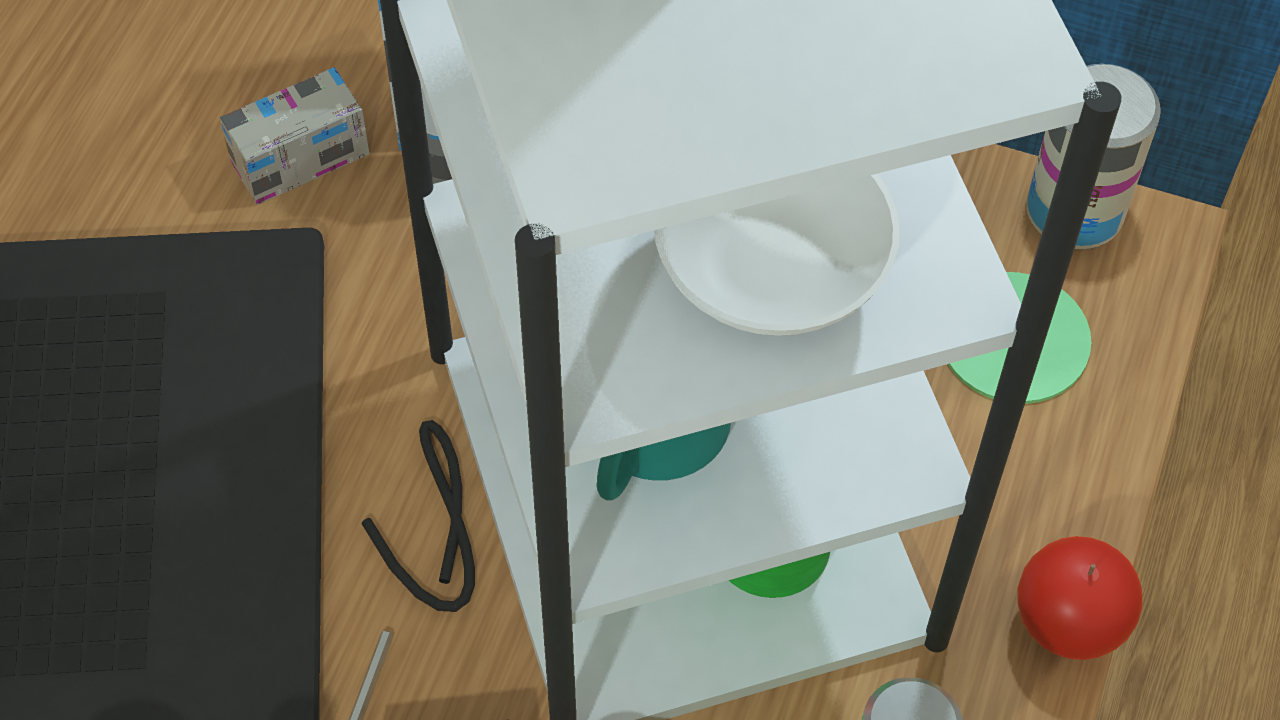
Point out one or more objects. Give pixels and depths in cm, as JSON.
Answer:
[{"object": "laptop", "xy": [161, 476], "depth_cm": 135.9}, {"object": "bowl", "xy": [787, 257], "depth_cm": 102.6}]

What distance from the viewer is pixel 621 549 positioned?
1.143 m

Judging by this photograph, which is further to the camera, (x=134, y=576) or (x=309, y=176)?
(x=309, y=176)

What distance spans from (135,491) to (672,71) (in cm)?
61.3

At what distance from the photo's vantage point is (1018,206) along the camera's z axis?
148.3cm

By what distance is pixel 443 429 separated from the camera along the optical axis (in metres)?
1.386

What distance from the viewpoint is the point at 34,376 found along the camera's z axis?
1394mm

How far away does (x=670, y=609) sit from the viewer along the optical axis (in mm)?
1314

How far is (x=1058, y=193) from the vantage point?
916 millimetres

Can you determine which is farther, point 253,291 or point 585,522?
point 253,291

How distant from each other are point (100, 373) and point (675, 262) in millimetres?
532

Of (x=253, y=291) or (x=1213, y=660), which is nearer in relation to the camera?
(x=253, y=291)

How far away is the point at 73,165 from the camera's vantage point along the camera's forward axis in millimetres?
1495

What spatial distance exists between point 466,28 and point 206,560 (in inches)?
21.71

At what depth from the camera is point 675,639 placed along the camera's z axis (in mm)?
1304

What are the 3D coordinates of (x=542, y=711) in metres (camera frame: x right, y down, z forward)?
(-0.057, 0.207, 1.295)

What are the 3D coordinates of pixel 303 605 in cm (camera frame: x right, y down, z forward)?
(-20.1, 14.7, 131.5)

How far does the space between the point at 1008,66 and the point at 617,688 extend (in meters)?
0.541
